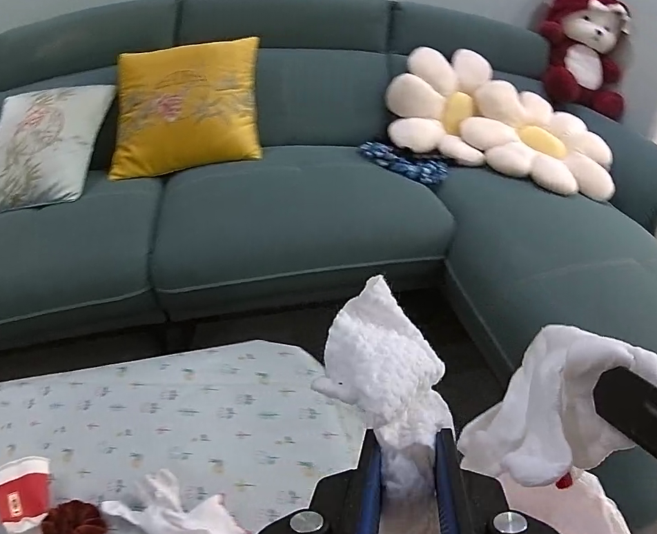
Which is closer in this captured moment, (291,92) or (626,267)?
(626,267)

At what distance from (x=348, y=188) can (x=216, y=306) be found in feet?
1.36

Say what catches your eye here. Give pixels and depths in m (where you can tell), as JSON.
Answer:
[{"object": "teal corner sofa", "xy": [283, 228], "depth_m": 0.911}, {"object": "red paper cup", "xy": [21, 497]}, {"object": "crumpled white tissue", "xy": [381, 359], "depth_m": 0.117}]

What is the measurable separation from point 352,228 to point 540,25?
4.394 ft

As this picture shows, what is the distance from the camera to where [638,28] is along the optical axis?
125.2cm

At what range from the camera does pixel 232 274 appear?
34.44 inches

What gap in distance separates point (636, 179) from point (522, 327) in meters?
0.91

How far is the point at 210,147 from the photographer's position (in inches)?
42.98

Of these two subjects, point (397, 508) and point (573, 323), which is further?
point (573, 323)

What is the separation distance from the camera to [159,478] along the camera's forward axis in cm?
37.9

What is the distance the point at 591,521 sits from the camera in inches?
13.61

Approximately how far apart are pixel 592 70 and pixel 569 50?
13.0 centimetres

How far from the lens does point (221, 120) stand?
1.08 metres

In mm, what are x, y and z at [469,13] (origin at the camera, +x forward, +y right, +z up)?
(1376, 483, 1008)

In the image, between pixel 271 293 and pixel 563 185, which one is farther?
pixel 563 185

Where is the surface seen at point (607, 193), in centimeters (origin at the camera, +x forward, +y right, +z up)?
(112.3, 86.0, 26.6)

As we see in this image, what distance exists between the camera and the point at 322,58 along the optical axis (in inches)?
50.94

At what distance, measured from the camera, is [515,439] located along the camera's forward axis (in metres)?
0.13
